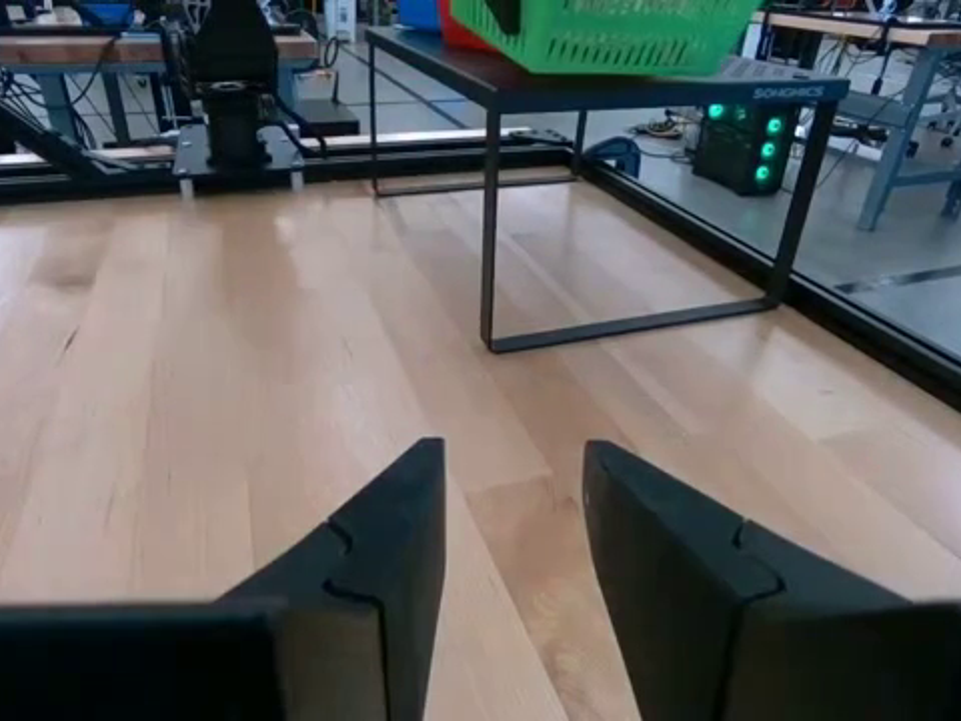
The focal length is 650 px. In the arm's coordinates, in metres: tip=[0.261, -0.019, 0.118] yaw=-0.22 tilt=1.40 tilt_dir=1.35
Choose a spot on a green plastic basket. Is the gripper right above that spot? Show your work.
Green plastic basket: at (587, 37)
Where the gripper would land: below the image
Offset right in the image ≈ 0.052 m
Offset up in the image ≈ 0.277 m
Image right, in the arm's axes = (cos(yaw), sin(yaw)) = (cos(-0.22), sin(-0.22)) = (0.976, -0.218)
Image up, in the arm's axes = (-sin(yaw), cos(yaw)) = (0.218, 0.976)
Move = offset right × image right + offset up × image up = 0.052 × (0.976, -0.218) + 0.277 × (0.218, 0.976) = (0.111, 0.259) m
New position = tip + move = (0.261, -0.019) + (0.111, 0.259) = (0.372, 0.240) m
Length of the move = √(0.111² + 0.259²) = 0.282 m
Lined up (within 0.02 m)? 0.282 ≥ 0.02, so no
